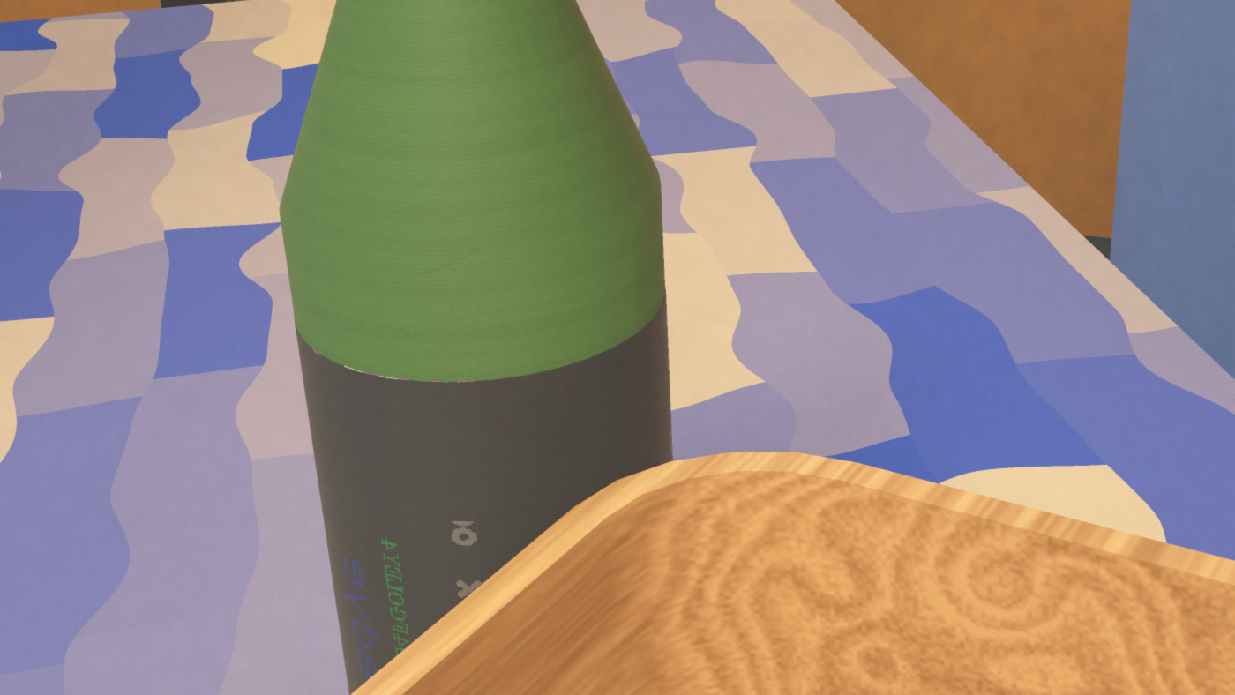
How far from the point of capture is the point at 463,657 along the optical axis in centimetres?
17.8

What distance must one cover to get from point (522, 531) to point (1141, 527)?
17.0cm

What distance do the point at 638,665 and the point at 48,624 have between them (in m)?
0.172

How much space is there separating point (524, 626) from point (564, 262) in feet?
0.160

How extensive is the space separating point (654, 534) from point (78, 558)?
19.5cm

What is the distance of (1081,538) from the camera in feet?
0.620

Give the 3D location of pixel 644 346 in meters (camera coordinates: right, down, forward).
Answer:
(0.004, 0.000, 0.230)

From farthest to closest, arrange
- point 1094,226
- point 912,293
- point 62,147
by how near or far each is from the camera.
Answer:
point 1094,226 > point 62,147 > point 912,293

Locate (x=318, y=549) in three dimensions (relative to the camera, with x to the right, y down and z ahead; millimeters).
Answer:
(-62, 42, 358)

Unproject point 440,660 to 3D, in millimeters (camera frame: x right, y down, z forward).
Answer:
(-18, 31, 175)

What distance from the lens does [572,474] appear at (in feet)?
0.746

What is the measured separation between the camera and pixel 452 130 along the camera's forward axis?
20.9cm

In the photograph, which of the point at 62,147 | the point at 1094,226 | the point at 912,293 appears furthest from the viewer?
the point at 1094,226

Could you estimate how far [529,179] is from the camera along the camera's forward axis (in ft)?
0.695

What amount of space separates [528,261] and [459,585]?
0.156ft

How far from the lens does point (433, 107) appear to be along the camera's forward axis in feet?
0.687

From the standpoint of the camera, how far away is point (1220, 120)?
51.10 inches

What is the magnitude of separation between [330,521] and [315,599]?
0.105 meters

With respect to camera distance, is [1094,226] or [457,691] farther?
[1094,226]

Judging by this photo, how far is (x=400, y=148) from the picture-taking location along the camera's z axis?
211 mm

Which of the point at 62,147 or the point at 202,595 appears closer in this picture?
the point at 202,595

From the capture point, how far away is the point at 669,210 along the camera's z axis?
0.515m
